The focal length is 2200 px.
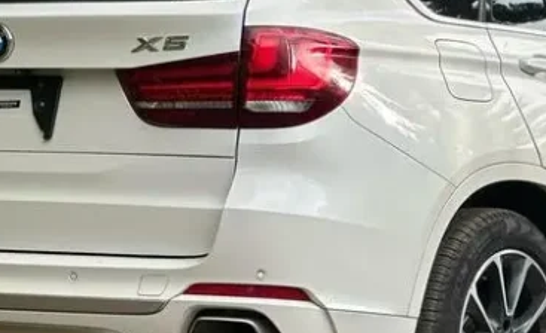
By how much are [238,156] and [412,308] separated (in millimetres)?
653

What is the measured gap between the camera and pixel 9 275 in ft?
19.8

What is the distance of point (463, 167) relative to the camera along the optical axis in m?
6.18

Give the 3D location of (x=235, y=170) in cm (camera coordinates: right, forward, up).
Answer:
(-10, 580, -1)

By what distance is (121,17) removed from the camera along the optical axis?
5.97m

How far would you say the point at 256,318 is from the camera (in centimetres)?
577

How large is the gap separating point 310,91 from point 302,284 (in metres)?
0.51

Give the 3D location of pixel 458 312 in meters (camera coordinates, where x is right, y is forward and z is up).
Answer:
(0.52, 6.17, -0.41)

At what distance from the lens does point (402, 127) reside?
236 inches

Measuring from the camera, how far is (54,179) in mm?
6036

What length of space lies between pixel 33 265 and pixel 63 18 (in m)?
0.68

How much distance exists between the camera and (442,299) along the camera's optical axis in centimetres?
611

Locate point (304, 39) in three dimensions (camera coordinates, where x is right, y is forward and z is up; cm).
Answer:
(8, 586, 34)

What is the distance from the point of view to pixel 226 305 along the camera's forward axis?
576cm

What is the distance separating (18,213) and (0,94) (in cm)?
35

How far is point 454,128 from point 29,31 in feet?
3.98

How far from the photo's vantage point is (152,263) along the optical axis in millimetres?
5857

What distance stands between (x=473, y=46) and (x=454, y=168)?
1.39 ft
